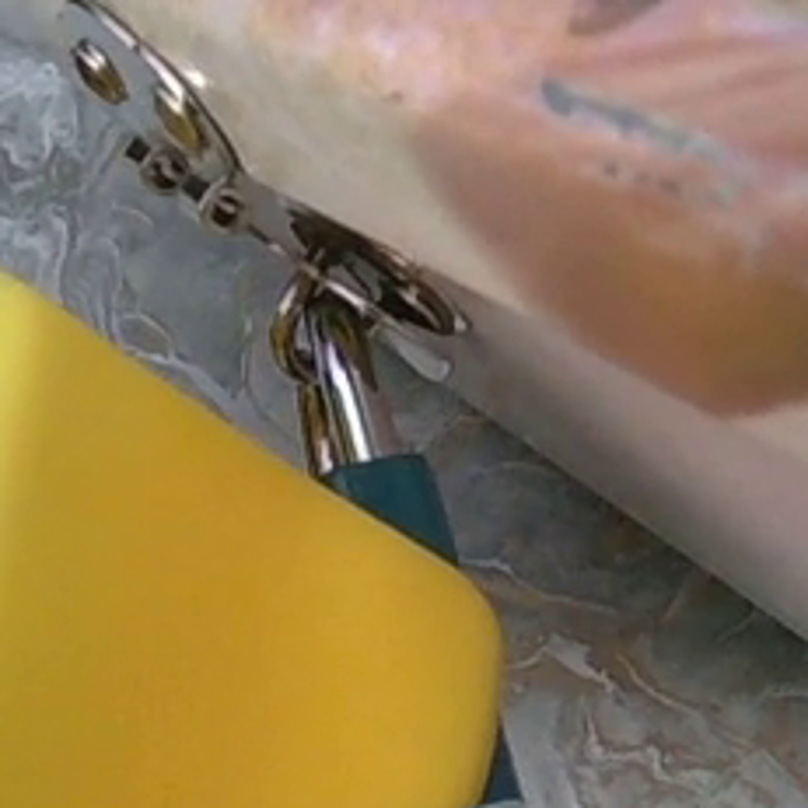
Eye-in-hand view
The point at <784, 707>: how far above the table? 0mm
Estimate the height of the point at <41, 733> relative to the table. 98mm
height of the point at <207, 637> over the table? 90mm
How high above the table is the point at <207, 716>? 89mm
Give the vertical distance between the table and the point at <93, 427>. 100mm
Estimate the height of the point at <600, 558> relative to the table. 0mm
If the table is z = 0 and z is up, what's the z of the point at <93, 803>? 94mm
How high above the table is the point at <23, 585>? 101mm
